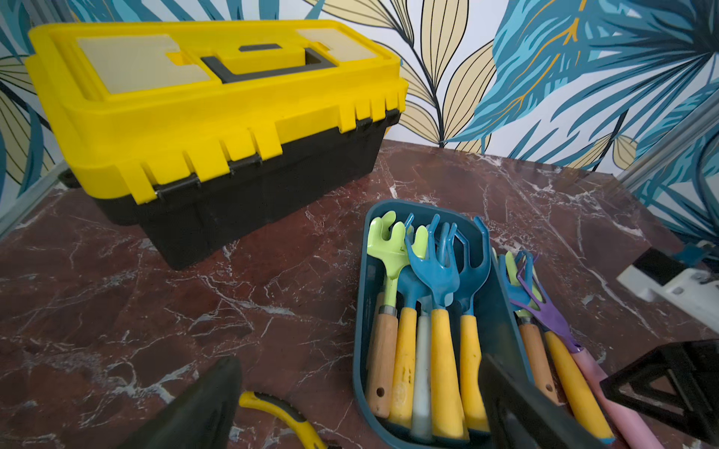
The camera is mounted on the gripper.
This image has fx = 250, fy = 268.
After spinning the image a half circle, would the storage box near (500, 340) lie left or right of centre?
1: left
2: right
1: left
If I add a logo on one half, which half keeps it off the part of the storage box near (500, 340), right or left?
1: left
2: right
1: left
